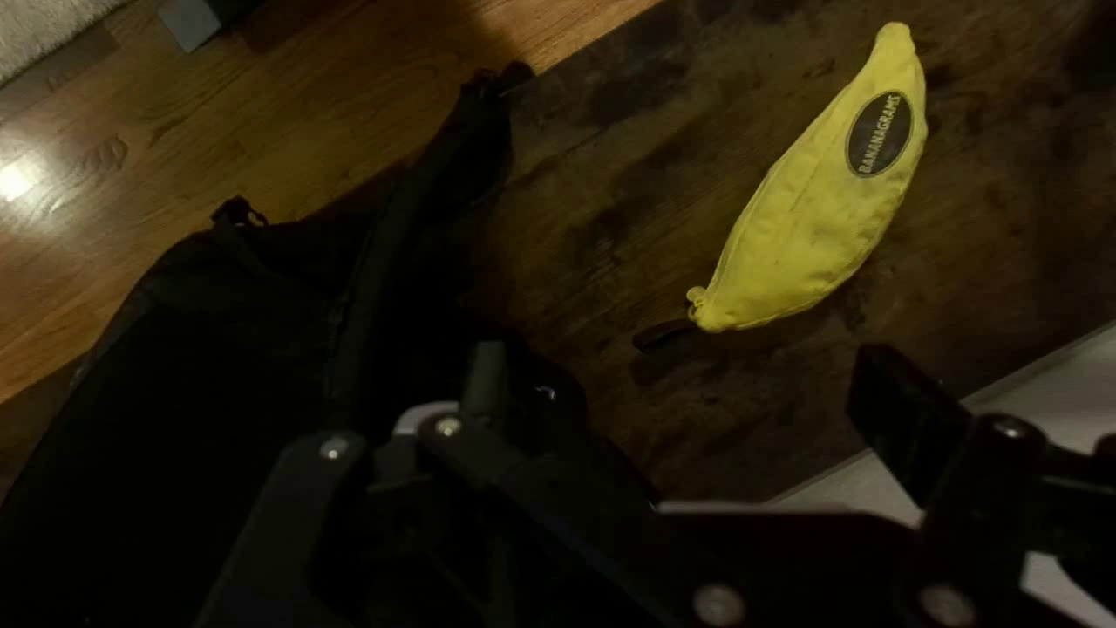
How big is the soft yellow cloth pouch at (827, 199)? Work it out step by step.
True span ≈ 18.5 cm
Opposite edges: (730, 328), (922, 75)
Apparent span = √((922 - 730)² + (328 - 75)²) = 318 px
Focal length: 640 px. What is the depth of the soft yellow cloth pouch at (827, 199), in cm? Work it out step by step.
Distance from the camera = focal length × true span / apparent span = 640 × 18.5 / 318 = 37.2 cm
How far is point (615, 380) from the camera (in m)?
0.459
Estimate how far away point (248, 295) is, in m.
0.367
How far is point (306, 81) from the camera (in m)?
1.123
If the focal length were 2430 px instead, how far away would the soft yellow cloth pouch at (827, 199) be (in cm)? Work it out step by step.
Distance from the camera = focal length × true span / apparent span = 2430 × 18.5 / 318 = 141.4 cm
